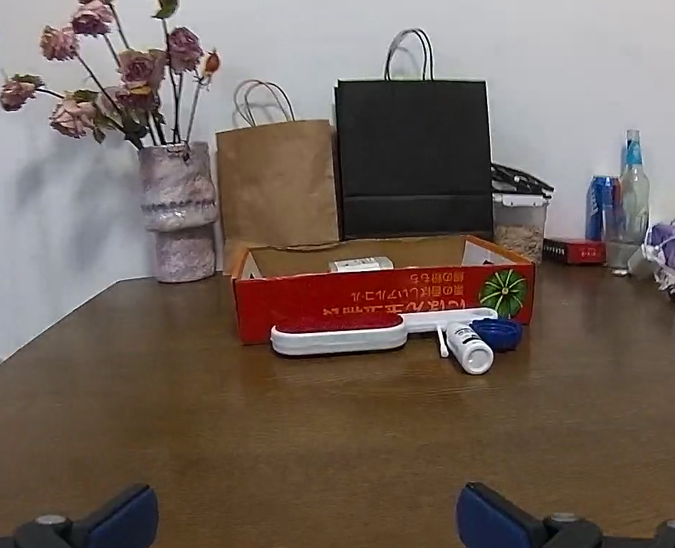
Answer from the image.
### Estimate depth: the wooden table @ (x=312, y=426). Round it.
0.37 m.

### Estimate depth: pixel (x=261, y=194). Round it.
0.92 m.

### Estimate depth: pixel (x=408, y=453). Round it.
0.33 m.

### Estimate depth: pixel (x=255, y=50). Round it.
0.92 m.

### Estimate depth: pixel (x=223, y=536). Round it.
0.25 m.

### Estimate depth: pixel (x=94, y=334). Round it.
0.62 m.

